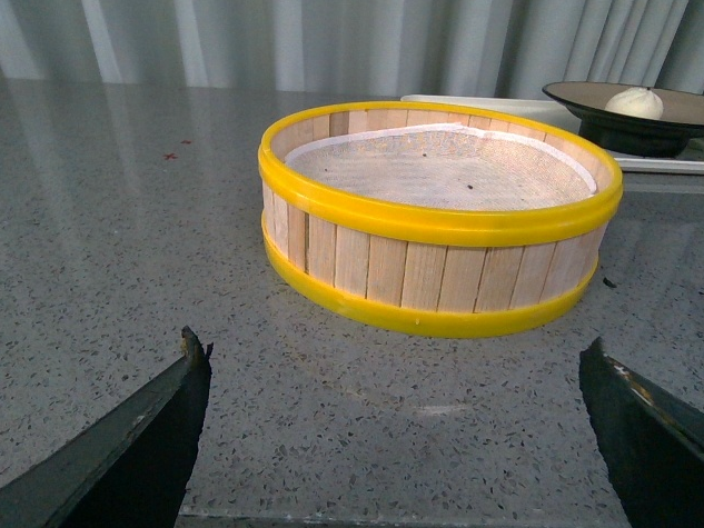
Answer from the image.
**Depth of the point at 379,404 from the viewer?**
Roughly 18.6 cm.

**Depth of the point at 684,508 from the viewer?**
Roughly 7.2 cm.

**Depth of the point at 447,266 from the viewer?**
Roughly 20.2 cm.

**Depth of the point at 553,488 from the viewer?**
Roughly 15.5 cm.

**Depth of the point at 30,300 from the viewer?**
Roughly 23.3 cm.

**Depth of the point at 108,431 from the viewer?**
Roughly 7.0 cm.

